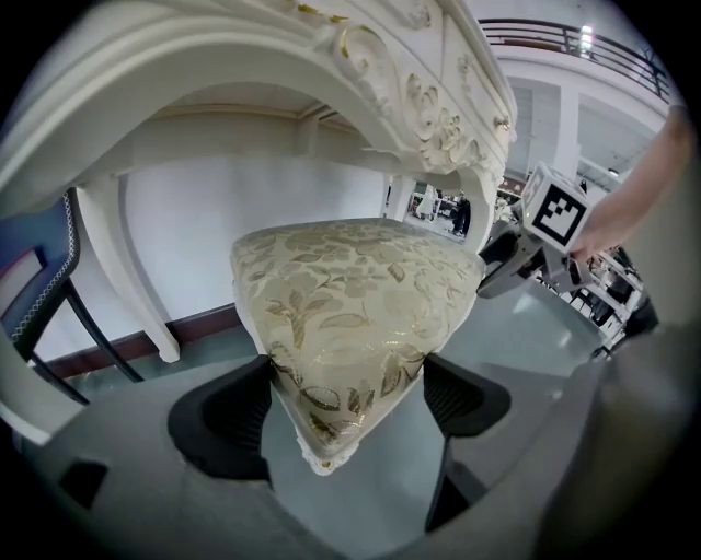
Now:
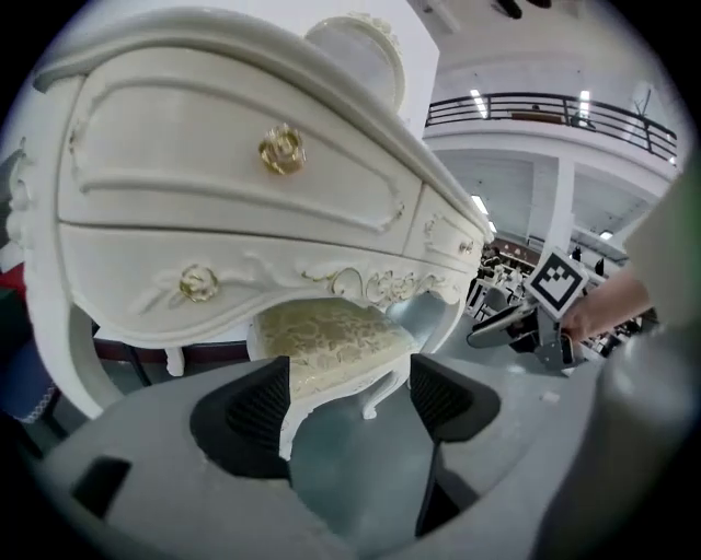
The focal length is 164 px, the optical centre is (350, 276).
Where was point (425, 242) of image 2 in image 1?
[462, 84]
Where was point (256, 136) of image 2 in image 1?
out of view
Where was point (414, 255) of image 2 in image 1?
[453, 95]
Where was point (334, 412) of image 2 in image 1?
hidden
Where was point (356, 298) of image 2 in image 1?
[392, 105]
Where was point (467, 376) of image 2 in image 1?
on the gripper
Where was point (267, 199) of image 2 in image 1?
out of view
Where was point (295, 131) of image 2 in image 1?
out of view
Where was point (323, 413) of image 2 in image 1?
hidden
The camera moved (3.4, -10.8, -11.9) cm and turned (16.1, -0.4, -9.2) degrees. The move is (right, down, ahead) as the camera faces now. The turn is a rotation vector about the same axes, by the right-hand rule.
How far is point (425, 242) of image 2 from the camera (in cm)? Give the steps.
Match in image 1: (462, 84)
Lens distortion: too large to triangulate
Depth by eye ~ 27.4 cm
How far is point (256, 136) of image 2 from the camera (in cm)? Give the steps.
Match in image 1: out of view, so can't triangulate
Depth by eye ~ 8.0 cm
